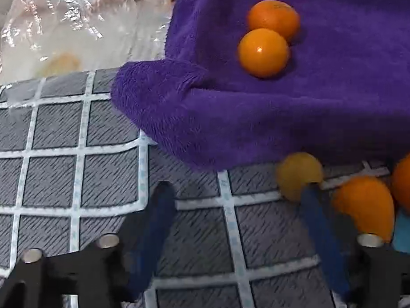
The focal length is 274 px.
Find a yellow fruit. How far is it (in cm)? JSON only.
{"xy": [297, 173], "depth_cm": 12.6}
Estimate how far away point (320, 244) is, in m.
0.084
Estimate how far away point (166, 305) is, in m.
0.097
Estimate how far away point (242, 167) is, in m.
0.147
